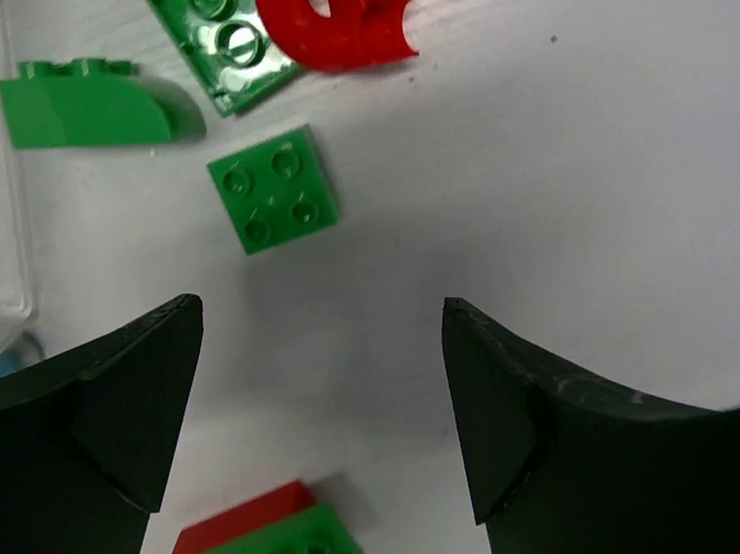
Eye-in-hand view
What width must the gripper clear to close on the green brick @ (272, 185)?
32 mm

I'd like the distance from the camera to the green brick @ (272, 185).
154 mm

